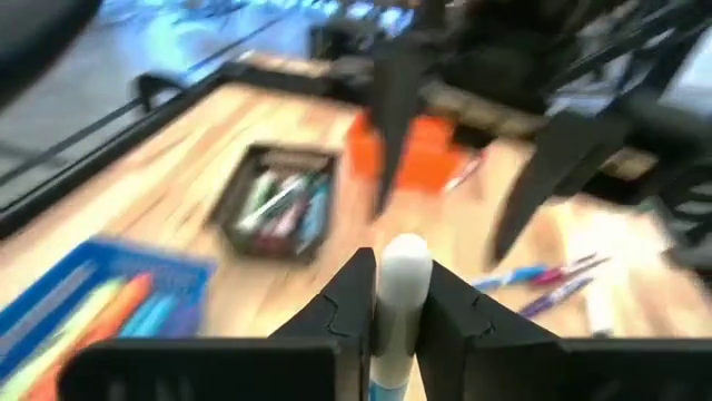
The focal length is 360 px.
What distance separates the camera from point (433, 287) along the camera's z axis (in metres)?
0.08

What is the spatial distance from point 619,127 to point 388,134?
0.322 ft

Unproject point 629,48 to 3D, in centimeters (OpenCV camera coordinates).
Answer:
(39.0, -22.4, 51.3)

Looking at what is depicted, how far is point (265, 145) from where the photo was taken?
0.44 m

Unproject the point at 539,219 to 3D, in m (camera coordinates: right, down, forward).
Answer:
(0.233, 0.020, 0.463)

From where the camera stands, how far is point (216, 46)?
3492 mm

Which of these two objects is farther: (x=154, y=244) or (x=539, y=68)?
(x=154, y=244)

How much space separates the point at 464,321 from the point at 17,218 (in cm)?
47.5

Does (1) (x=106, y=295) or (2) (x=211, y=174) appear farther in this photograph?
(2) (x=211, y=174)

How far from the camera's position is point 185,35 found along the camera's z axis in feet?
12.01

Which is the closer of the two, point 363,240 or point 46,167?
point 363,240

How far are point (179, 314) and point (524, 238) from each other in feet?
1.23

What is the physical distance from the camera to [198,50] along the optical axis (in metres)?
3.38

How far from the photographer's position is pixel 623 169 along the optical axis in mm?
180

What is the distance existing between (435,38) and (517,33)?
1.53 inches

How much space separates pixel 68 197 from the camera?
411mm

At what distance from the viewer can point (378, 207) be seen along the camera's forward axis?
0.15 metres
